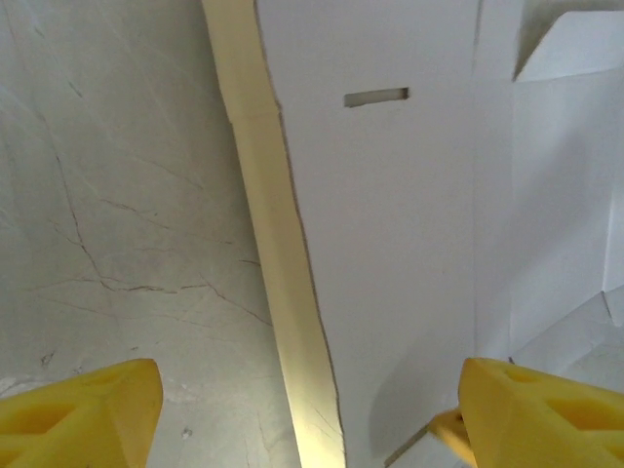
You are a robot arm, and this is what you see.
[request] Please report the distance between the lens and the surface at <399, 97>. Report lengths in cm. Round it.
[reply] 18 centimetres
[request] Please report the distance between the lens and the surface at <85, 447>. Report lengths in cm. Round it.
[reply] 6 centimetres
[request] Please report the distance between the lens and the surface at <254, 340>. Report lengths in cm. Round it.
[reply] 16 centimetres
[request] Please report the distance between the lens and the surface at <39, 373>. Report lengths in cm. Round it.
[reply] 12 centimetres
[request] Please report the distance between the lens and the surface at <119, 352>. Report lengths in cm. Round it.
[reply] 13 centimetres
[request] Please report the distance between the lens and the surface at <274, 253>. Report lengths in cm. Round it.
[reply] 16 centimetres
